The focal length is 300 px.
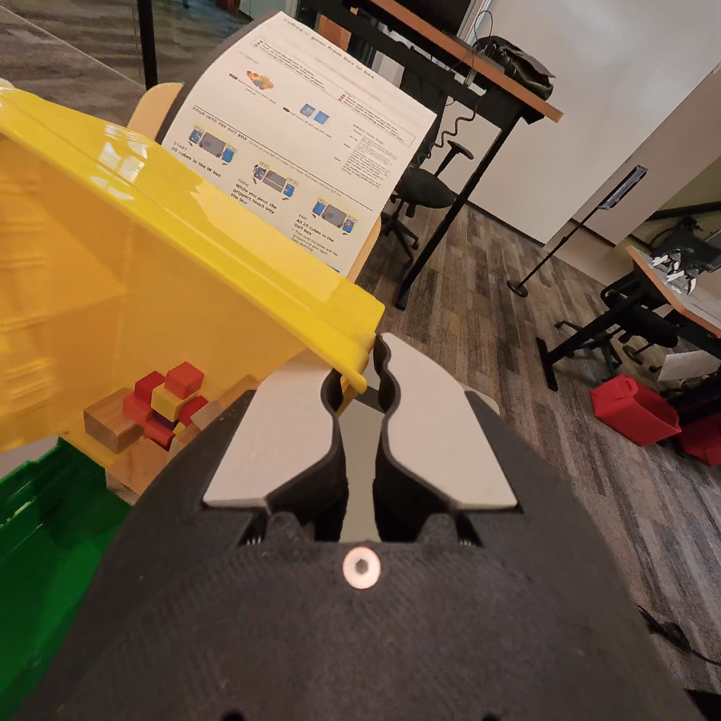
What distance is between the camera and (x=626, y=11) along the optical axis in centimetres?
275.5

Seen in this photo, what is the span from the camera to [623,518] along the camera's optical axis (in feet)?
5.581

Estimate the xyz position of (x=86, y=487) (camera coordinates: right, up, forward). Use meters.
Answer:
(-0.330, -0.153, 0.365)

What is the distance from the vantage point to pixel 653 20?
276.1cm

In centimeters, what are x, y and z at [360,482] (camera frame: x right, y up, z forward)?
(0.0, -20.3, 50.2)

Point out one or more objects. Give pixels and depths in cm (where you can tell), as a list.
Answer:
- green box (47, 522): 33.4 cm
- yellow box (175, 249)
- floor stand (519, 288): 302.7 cm

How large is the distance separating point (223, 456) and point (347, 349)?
5.5cm

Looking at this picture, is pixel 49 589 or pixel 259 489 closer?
pixel 259 489

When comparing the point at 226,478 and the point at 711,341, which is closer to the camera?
the point at 226,478

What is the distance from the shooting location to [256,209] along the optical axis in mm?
401

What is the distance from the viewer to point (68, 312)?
7.73 inches

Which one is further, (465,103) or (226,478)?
(465,103)

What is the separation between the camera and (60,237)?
17.2cm

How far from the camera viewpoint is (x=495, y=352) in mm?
2203

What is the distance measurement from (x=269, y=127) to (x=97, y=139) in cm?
34.1

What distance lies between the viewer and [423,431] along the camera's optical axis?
0.080 metres

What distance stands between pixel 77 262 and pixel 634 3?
4.823 meters

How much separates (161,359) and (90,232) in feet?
0.307
